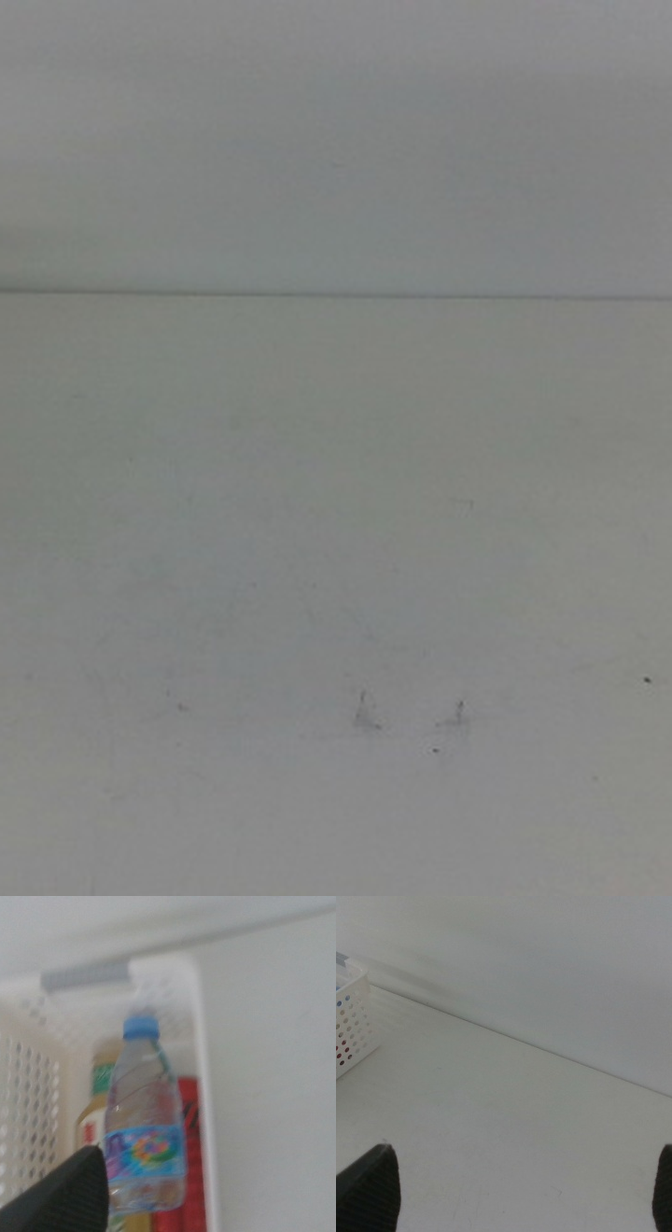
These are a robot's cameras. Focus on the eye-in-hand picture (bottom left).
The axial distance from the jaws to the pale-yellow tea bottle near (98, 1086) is 28 cm.
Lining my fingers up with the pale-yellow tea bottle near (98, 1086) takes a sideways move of 13 cm left.
